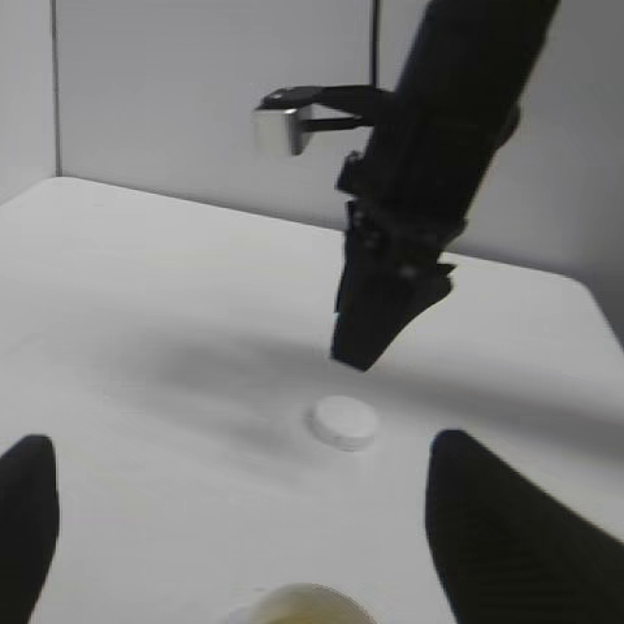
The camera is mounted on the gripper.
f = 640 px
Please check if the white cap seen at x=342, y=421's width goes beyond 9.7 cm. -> no
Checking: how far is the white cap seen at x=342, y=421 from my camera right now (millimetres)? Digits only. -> 395
